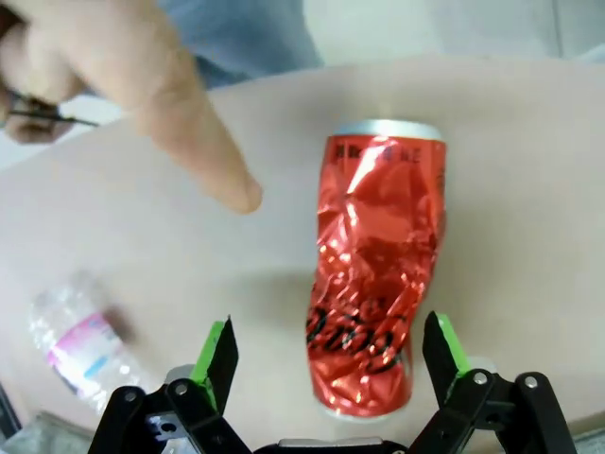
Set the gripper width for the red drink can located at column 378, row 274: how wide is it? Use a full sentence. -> The red drink can located at column 378, row 274 is roughly 0.047 m across.
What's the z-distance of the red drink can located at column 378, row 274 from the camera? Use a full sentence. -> The camera is separated from the red drink can located at column 378, row 274 by 0.132 m.
